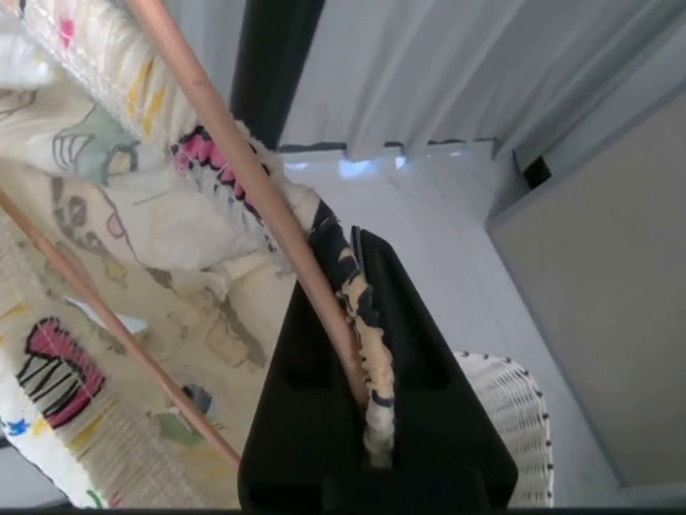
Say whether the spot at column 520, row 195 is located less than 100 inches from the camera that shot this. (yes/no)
Yes

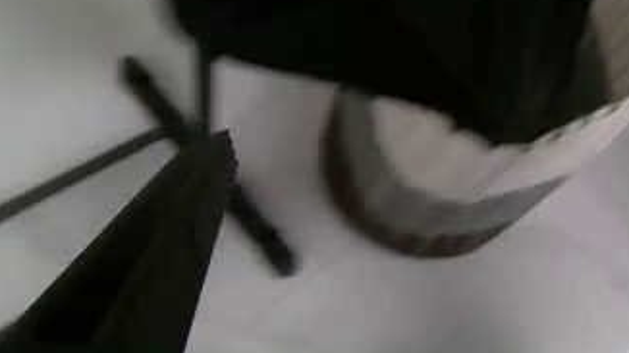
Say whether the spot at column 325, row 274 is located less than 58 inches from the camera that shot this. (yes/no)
Yes

